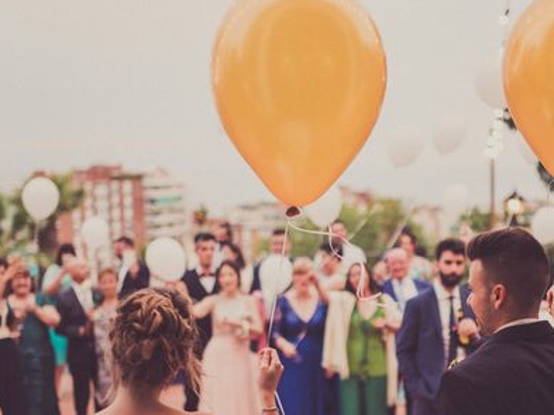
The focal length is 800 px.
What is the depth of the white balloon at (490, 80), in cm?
509.0
